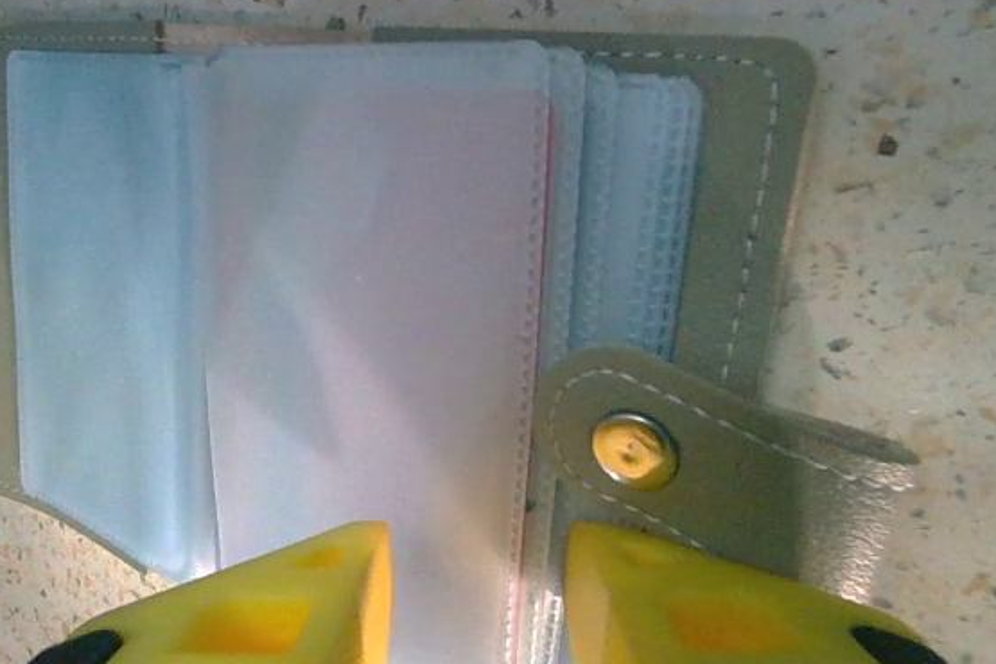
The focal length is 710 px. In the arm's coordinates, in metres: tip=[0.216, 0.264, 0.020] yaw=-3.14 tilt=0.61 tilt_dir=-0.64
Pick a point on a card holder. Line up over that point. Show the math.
Card holder: at (738, 183)
Spot straight below the gripper: (520, 525)
Error right in the image ≈ 0.029 m
Error up in the image ≈ 0.049 m
Image right, in the arm's axes = (cos(yaw), sin(yaw)) = (cos(-3.14), sin(-3.14)) = (-1.000, -0.002)
Image up, in the arm's axes = (-sin(yaw), cos(yaw)) = (0.002, -1.000)
Move = error right · image right + error up · image up = 0.029 · (-1.000, -0.002) + 0.049 · (0.002, -1.000) = (-0.029, -0.049) m
New position = tip + move = (0.216, 0.264) + (-0.029, -0.049) = (0.187, 0.215) m
Length of the move = √((-0.029)² + (-0.049)²) = 0.057 m
Lined up already (within 0.02 m)? 0.057 ≥ 0.02, so no
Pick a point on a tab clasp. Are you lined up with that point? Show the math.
Tab clasp: at (738, 480)
Spot straight below the gripper: (520, 525)
Error right in the image ≈ 0.030 m
Error up in the image ≈ 0.012 m
Image right, in the arm's axes = (cos(yaw), sin(yaw)) = (cos(-3.14), sin(-3.14)) = (-1.000, -0.002)
Image up, in the arm's axes = (-sin(yaw), cos(yaw)) = (0.002, -1.000)
Move = error right · image right + error up · image up = 0.030 · (-1.000, -0.002) + 0.012 · (0.002, -1.000) = (-0.030, -0.012) m
New position = tip + move = (0.216, 0.264) + (-0.030, -0.012) = (0.186, 0.252) m
Length of the move = √((-0.030)² + (-0.012)²) = 0.032 m
Lined up (within 0.02 m)? 0.032 ≥ 0.02, so no
